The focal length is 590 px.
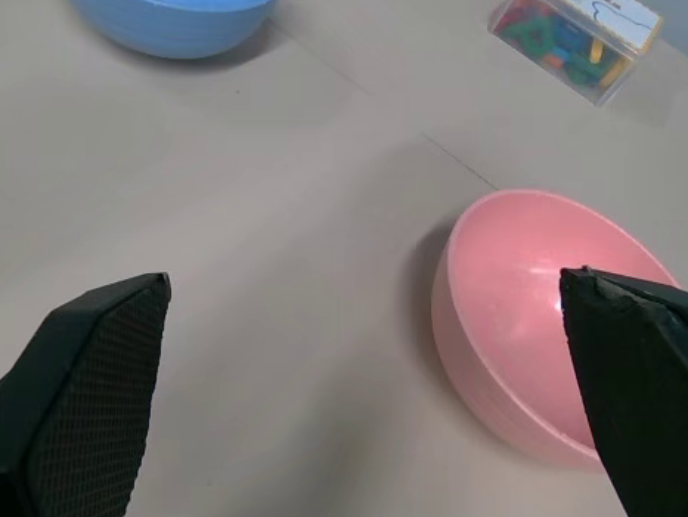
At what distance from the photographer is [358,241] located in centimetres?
30.5

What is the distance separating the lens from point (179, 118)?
0.305 m

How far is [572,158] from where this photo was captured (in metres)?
0.434

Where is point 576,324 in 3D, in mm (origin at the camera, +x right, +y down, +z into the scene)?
(37, 10, 96)

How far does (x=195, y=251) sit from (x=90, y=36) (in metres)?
0.151

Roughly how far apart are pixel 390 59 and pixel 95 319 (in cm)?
37.8

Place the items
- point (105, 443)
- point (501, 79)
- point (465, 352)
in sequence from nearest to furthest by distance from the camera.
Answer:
point (105, 443), point (465, 352), point (501, 79)

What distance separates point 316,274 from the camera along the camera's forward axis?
281 mm

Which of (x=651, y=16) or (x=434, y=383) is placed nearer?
(x=434, y=383)

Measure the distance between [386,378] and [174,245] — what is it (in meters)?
0.112

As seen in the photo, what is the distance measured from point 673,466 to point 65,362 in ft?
0.236

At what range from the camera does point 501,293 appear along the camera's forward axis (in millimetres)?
302

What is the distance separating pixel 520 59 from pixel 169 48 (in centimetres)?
31.8

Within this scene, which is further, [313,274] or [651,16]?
[651,16]

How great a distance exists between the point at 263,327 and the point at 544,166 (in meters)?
0.254

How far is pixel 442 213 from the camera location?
0.341 m

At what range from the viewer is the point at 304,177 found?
31.5cm

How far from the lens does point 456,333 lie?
0.233m

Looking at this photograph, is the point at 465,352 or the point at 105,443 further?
the point at 465,352

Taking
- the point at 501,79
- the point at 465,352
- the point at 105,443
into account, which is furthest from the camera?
the point at 501,79

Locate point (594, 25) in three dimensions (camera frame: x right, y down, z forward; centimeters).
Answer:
(19.8, -18.4, 45.9)

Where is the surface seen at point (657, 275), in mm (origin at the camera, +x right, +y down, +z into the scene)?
(156, 8, 297)

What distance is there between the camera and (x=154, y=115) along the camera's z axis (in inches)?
11.78
